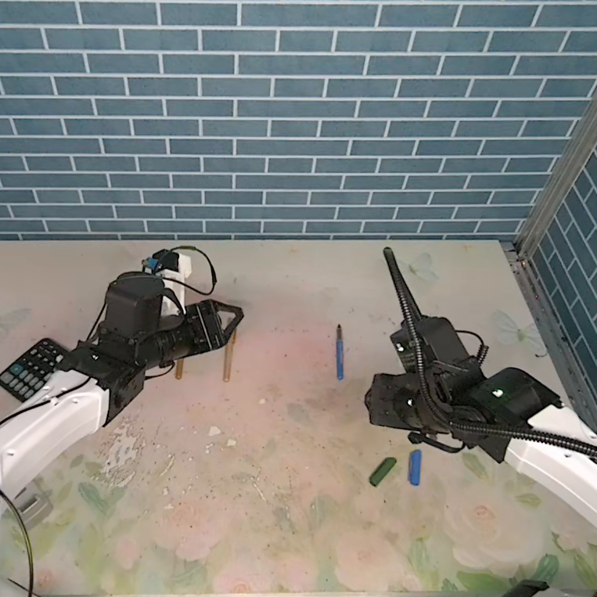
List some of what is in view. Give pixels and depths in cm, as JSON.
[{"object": "green pen cap", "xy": [386, 465], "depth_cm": 91.9}]
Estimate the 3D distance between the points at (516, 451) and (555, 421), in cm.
4.5
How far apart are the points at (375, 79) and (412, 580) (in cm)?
78.6
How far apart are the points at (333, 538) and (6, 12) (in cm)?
94.5
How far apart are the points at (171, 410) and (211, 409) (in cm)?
6.8
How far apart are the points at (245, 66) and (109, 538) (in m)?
0.78
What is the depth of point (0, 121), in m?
1.04
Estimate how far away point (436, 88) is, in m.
0.99
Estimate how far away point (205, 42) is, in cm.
92.9
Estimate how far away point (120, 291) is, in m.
0.65
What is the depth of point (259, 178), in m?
1.14
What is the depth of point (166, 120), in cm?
103.3
